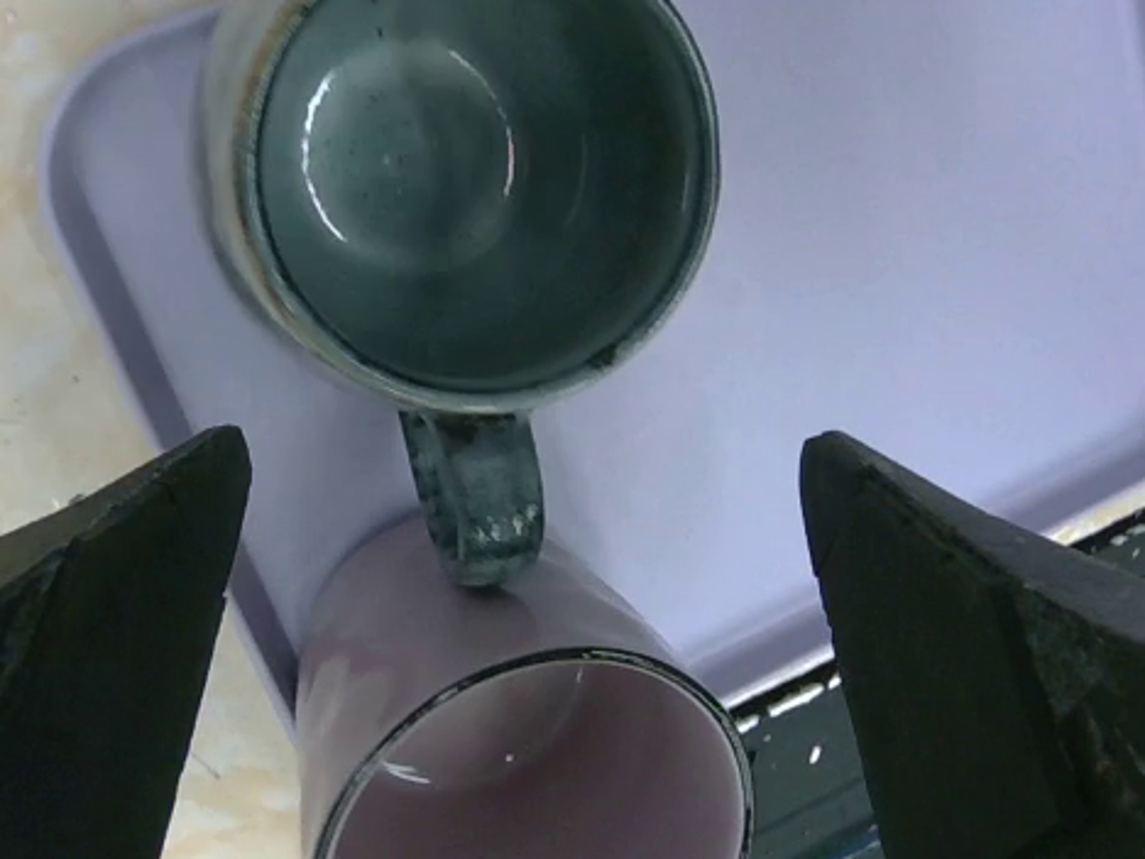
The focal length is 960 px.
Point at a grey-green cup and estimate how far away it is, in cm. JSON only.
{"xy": [461, 128], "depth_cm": 22.6}
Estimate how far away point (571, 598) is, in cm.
19.5
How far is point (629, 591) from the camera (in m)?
0.272
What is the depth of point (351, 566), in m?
0.236
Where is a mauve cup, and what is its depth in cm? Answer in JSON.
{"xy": [515, 757], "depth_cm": 25.4}
